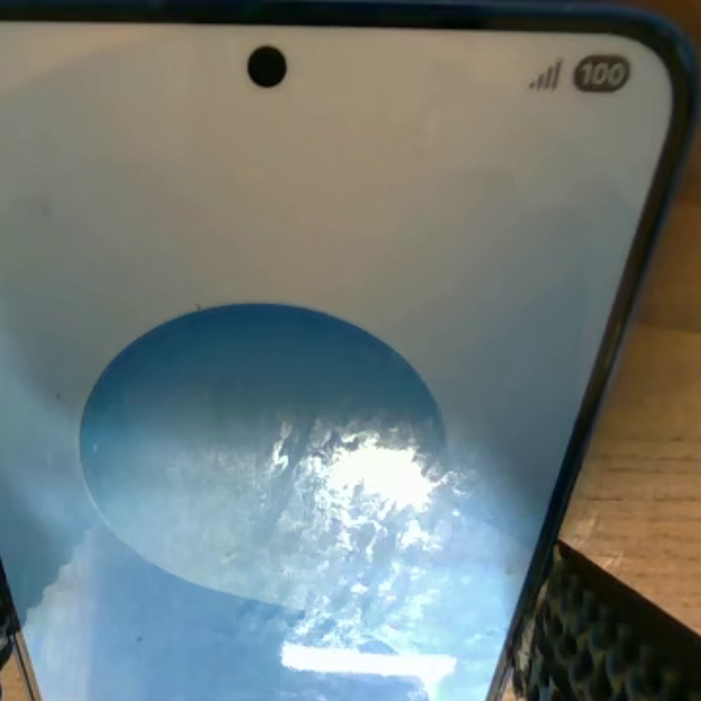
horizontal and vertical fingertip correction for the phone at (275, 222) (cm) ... right by 0.2, up by 5.6
